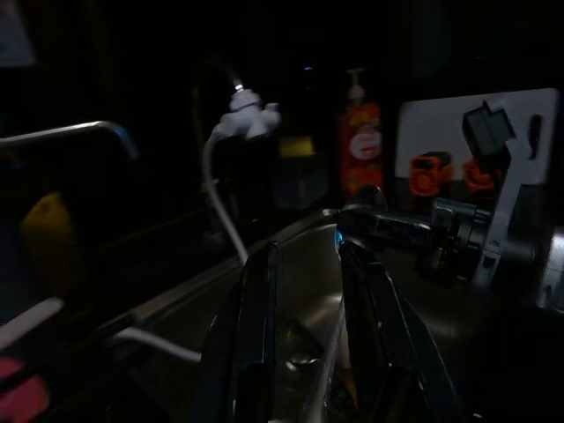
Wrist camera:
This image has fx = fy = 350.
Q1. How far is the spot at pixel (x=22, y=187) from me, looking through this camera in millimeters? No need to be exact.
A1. ~410 mm

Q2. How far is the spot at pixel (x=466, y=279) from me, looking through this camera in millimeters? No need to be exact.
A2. ~242 mm

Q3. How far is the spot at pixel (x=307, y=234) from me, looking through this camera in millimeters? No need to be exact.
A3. ~725 mm

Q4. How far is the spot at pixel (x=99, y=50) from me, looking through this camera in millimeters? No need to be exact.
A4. ~493 mm

